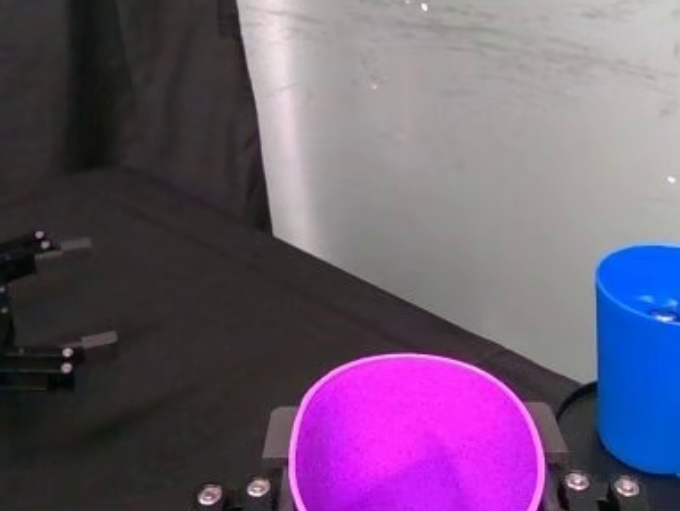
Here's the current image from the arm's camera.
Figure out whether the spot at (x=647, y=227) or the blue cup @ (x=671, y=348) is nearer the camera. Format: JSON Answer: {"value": "blue cup @ (x=671, y=348)"}
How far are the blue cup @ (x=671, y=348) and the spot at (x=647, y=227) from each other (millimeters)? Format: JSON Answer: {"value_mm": 516}
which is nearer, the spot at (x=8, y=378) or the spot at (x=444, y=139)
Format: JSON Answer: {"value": "spot at (x=8, y=378)"}
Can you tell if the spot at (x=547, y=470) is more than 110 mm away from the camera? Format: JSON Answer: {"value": true}
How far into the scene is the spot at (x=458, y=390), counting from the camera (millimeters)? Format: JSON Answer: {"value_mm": 163}
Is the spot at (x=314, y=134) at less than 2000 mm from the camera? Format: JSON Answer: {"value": true}
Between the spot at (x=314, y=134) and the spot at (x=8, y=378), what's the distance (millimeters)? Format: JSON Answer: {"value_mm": 742}
